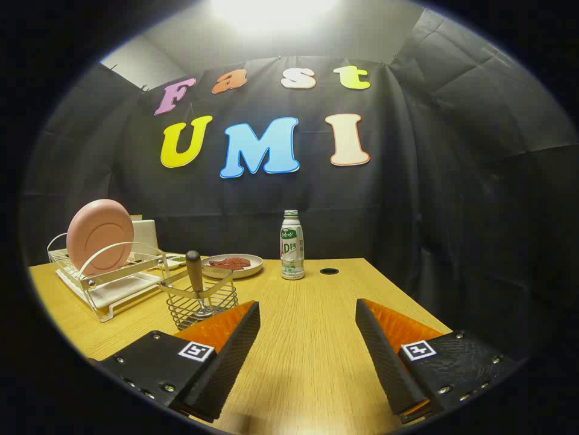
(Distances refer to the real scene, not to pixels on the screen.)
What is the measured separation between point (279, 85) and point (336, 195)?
747 mm

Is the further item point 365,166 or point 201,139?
point 201,139

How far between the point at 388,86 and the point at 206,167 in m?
1.063

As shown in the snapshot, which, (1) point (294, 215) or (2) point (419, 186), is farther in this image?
(2) point (419, 186)

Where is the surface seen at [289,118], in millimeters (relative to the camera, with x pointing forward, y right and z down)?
(804, -11, -522)

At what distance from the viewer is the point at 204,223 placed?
0.822m

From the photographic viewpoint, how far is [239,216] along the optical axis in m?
0.812

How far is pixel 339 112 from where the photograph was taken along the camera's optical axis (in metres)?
0.780

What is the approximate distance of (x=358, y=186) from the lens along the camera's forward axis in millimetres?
757

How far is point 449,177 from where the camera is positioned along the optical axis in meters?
0.509

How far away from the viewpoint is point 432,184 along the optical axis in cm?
61.3

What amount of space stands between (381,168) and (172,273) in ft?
2.927

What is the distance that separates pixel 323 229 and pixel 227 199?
0.428 metres

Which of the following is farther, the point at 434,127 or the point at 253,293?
the point at 434,127

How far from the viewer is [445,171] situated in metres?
0.528

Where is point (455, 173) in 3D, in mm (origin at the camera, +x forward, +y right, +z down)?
(478, 549, -181)

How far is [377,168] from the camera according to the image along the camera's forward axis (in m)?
0.747

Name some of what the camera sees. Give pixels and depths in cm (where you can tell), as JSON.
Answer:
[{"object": "dish rack", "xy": [107, 283]}, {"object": "plate", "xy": [100, 237]}, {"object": "table", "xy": [306, 362], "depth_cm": 15.0}, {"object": "wire basket", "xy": [201, 303]}, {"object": "small dish", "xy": [179, 258], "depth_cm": 63.5}, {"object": "bottle", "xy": [292, 244], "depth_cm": 49.2}]
